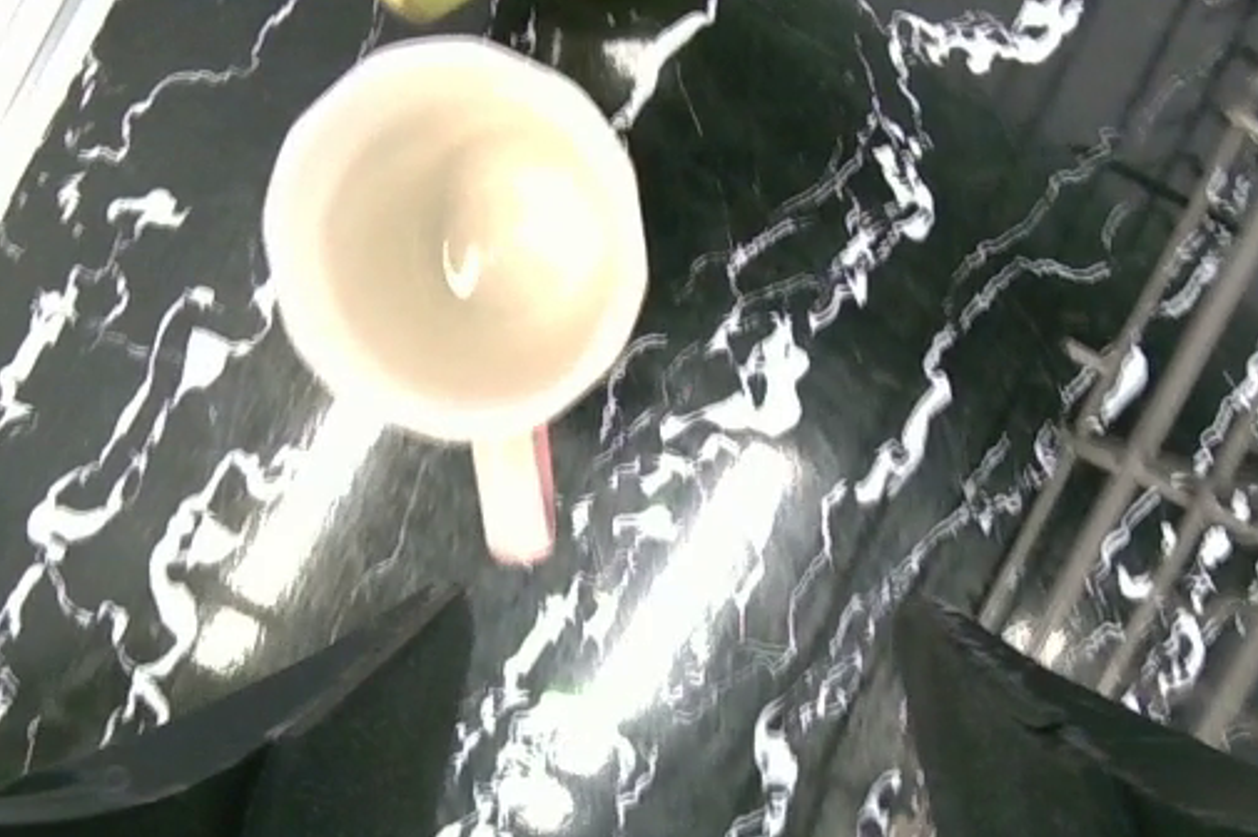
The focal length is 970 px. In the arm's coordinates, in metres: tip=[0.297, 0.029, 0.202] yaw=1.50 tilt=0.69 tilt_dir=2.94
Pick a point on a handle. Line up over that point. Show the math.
Handle: at (511, 467)
Spot straight below the gripper: (628, 449)
Error right in the picture: about -0.032 m
Error up in the picture: about 0.010 m
Picture right, in the arm's axes = (cos(yaw), sin(yaw)) = (cos(1.50), sin(1.50)) = (0.071, 0.997)
Picture up, in the arm's axes = (-sin(yaw), cos(yaw)) = (-0.997, 0.071)
Move = error right * picture right + error up * picture up = -0.032 * (0.071, 0.997) + 0.010 * (-0.997, 0.071) = (-0.012, -0.031) m
Target = tip + move = (0.297, 0.029) + (-0.012, -0.031) = (0.285, -0.002) m
Distance to move = sqrt((-0.012)^2 + (-0.031)^2) = 0.033 m
Lined up to begin with (within 0.02 m)? 0.033 >= 0.02, so no
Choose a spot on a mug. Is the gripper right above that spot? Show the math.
Mug: at (529, 280)
Spot straight below the gripper: (628, 449)
Error right in the picture: about -0.032 m
Error up in the picture: about 0.057 m
Picture right, in the arm's axes = (cos(yaw), sin(yaw)) = (cos(1.50), sin(1.50)) = (0.071, 0.997)
Picture up, in the arm's axes = (-sin(yaw), cos(yaw)) = (-0.997, 0.071)
Move = error right * picture right + error up * picture up = -0.032 * (0.071, 0.997) + 0.057 * (-0.997, 0.071) = (-0.059, -0.028) m
Target = tip + move = (0.297, 0.029) + (-0.059, -0.028) = (0.238, 0.001) m
Distance to move = sqrt((-0.059)^2 + (-0.028)^2) = 0.065 m
Lined up (within 0.02 m)? 0.065 >= 0.02, so no
